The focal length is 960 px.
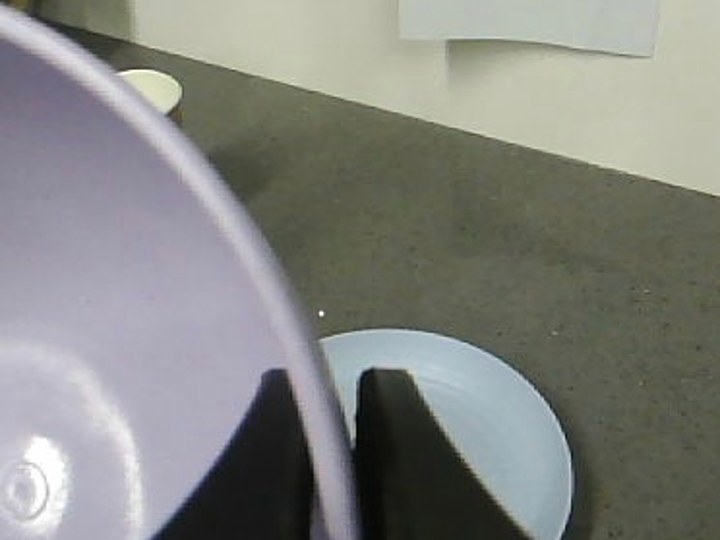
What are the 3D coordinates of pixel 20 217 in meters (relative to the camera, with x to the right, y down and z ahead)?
(-0.058, -0.009, 0.161)

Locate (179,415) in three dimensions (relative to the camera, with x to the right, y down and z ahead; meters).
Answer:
(-0.031, 0.024, 0.163)

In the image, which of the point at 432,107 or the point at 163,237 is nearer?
the point at 163,237

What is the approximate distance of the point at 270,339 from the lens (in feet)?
0.472

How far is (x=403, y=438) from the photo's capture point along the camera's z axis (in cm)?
9.8

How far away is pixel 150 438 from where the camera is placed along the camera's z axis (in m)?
0.166

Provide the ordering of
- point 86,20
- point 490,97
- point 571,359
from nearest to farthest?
1. point 571,359
2. point 490,97
3. point 86,20

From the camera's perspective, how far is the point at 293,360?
10.8 cm

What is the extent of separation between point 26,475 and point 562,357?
52.9cm

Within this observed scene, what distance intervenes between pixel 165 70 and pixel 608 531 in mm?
716

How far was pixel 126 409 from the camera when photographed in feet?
0.551

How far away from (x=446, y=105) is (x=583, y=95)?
0.141 metres

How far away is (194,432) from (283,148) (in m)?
0.757

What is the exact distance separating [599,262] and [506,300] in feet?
0.279

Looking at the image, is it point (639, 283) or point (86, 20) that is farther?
point (86, 20)

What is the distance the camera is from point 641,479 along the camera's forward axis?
57.9 centimetres

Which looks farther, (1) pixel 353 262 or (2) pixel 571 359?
(1) pixel 353 262

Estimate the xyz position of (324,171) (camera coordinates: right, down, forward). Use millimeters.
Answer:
(-33, -91, 868)

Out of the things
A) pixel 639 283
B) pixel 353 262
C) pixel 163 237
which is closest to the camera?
pixel 163 237

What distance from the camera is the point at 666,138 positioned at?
2.586 feet

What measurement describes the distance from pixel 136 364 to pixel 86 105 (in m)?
0.050

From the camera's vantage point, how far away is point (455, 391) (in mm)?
625

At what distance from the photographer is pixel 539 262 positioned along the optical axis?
29.25 inches
